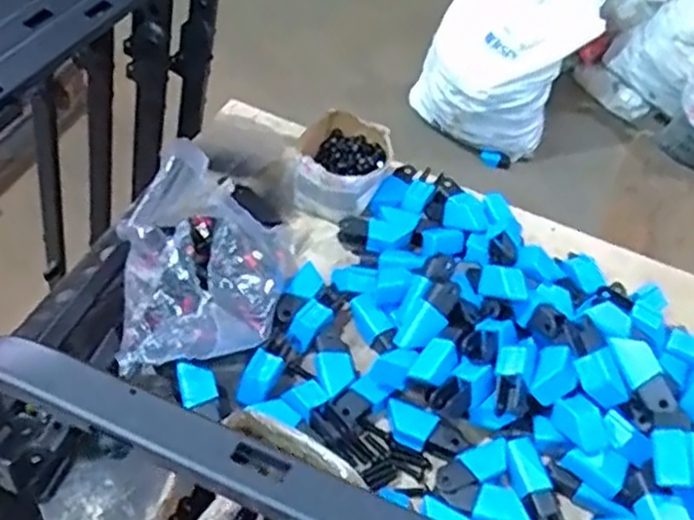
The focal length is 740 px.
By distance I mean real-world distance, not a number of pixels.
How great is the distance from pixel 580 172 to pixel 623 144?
0.296 m

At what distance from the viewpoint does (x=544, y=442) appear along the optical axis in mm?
725

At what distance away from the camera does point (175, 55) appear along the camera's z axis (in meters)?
0.906

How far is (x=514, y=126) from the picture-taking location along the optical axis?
86.36 inches

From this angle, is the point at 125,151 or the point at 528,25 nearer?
the point at 125,151

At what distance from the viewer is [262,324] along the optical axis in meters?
0.776

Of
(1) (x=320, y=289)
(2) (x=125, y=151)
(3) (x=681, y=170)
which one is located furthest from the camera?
(3) (x=681, y=170)

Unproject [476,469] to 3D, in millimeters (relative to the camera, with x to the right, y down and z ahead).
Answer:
(123, 199, 706)

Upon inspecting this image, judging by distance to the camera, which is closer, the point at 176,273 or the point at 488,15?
the point at 176,273

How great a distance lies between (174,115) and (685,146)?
1894 mm

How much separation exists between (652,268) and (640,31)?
1779 millimetres

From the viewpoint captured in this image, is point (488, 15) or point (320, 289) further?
point (488, 15)

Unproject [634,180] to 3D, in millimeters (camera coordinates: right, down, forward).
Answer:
(893, -247, 2317)

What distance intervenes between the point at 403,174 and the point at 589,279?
26.8 cm

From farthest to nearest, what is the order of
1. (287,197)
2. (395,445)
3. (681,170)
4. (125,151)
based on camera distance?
(681,170)
(125,151)
(287,197)
(395,445)

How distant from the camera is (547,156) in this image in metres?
2.342

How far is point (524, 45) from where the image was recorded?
207.9 centimetres

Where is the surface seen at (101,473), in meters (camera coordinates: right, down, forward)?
(-0.231, 0.202, 0.703)

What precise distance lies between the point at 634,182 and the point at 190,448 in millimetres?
2185

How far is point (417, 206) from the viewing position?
92.6cm

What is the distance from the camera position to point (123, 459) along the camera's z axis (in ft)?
2.332

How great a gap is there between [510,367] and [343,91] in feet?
4.368

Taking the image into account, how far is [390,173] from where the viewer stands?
94.7 cm
